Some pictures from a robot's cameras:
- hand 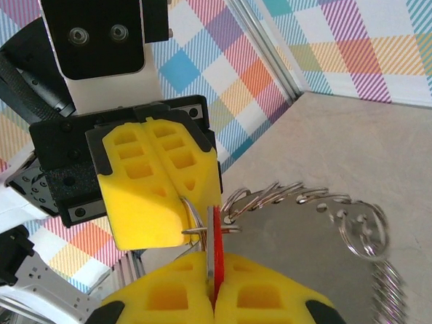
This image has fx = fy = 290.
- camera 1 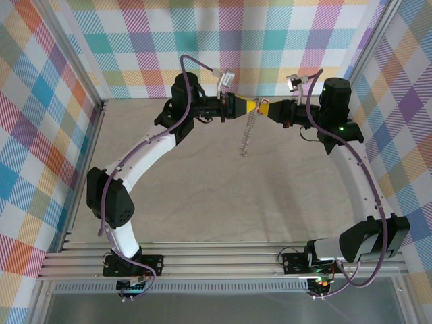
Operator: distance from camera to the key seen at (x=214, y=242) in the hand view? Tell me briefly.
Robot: The key seen at (x=214, y=242) in the hand view sits about 0.075 m away.
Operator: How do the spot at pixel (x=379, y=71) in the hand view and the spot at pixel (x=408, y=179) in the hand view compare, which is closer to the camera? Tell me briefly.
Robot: I'd say the spot at pixel (x=408, y=179) in the hand view.
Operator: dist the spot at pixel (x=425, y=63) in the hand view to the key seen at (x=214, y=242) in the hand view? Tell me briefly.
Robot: That's roughly 0.609 m.
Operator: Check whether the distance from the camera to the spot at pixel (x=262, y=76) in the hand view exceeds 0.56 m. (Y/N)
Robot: Y.
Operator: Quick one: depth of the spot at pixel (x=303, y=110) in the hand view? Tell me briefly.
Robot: Somewhere near 0.829 m.
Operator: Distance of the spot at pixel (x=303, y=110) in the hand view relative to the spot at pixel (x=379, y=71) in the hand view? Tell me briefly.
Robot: I get 0.244 m.
